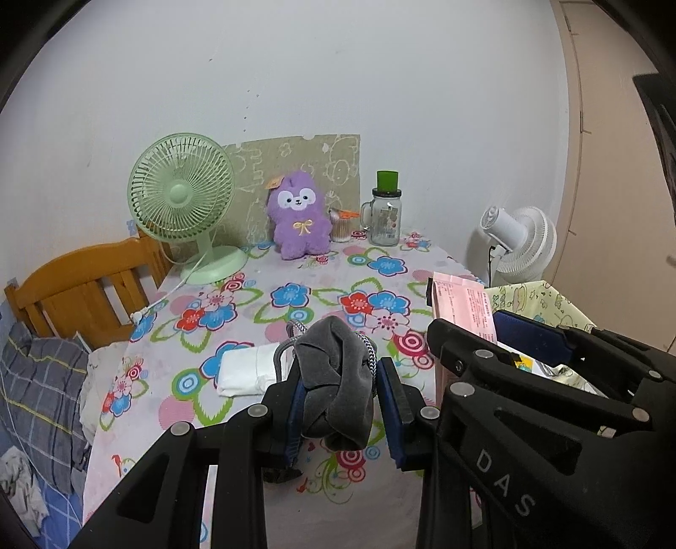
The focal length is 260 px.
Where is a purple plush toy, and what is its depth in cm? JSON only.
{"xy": [298, 216], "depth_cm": 57.3}
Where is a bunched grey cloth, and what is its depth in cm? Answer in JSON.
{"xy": [336, 387], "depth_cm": 9.6}
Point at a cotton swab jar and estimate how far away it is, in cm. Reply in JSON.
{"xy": [341, 226], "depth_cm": 65.1}
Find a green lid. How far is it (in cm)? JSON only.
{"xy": [387, 181], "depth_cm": 56.9}
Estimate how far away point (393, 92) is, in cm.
55.5
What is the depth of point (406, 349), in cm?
35.1
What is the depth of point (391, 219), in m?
0.611
